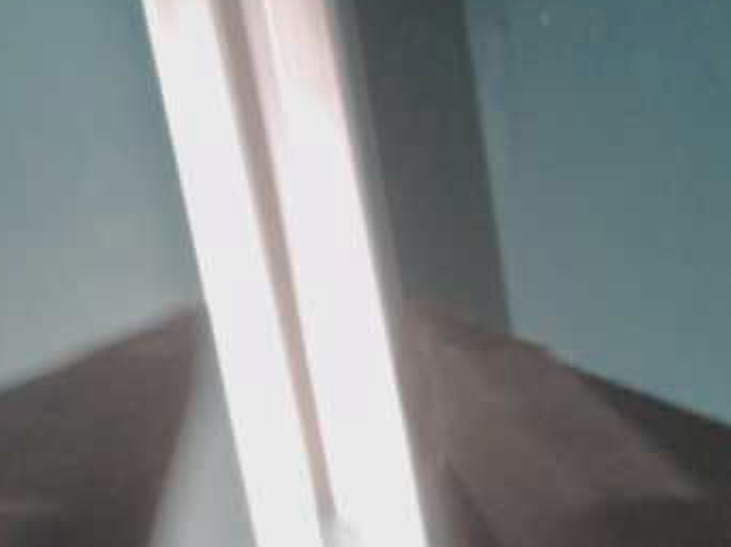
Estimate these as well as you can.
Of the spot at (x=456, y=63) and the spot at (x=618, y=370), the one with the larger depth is the spot at (x=456, y=63).
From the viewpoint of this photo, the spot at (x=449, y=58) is 26.7 cm away.
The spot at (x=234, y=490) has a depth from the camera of 30.0 cm.
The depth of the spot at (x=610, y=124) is 27.0 cm.
